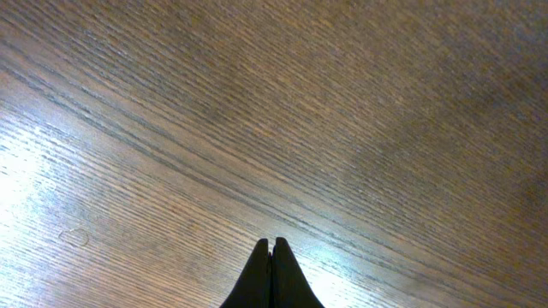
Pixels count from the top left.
Q1. Which is farther away in this picture, the surface at <187, 87> or the surface at <244, 224>?
A1. the surface at <244, 224>

Q2. 25cm — is the surface at <533, 160> closer than that to the camera?
A2. yes

Q3. Depth-wise, which is further back, the surface at <434, 84> or the surface at <181, 268>?
A3. the surface at <181, 268>

